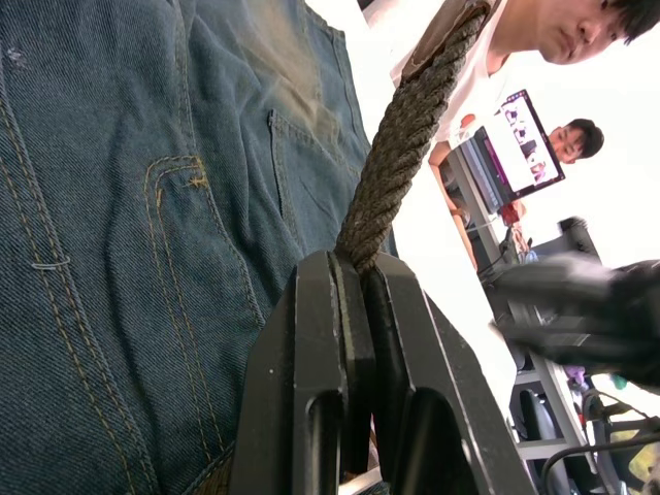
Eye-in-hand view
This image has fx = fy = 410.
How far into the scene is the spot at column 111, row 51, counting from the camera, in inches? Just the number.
7.6
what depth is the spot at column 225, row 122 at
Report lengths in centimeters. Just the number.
23.9
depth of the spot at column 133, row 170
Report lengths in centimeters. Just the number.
17.8
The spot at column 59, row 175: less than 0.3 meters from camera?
yes
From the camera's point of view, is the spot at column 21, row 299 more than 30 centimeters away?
no
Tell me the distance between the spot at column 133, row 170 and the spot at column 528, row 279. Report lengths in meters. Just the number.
0.169
